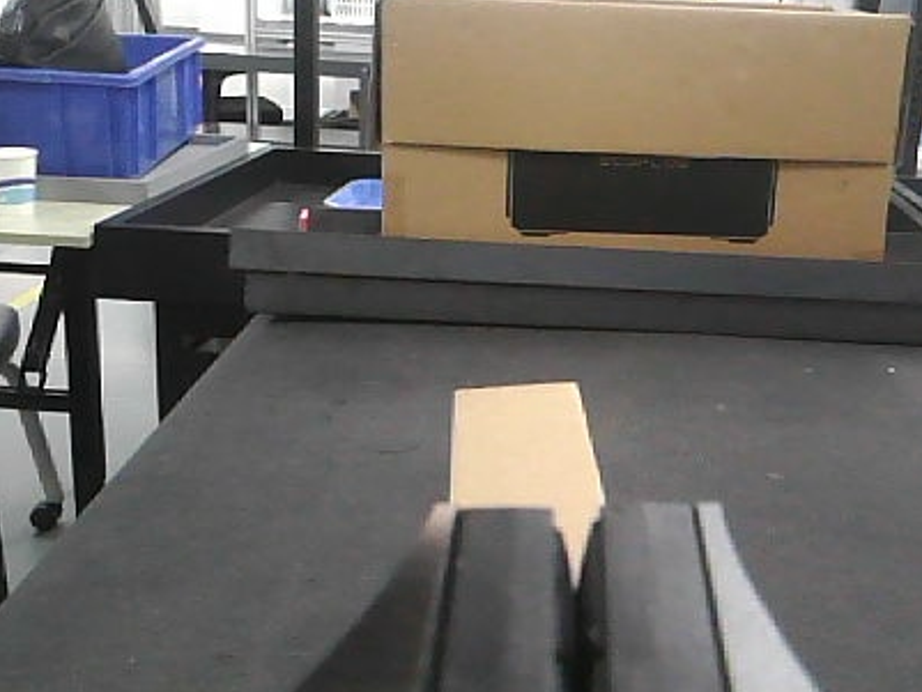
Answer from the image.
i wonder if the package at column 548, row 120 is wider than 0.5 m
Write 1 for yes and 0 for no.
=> 0
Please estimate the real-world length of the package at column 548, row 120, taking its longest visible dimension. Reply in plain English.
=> Judging from the image, the package at column 548, row 120 is about 0.46 m long.
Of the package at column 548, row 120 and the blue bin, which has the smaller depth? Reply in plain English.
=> The package at column 548, row 120 and the blue bin differ in depth, and the closer of them is the package.
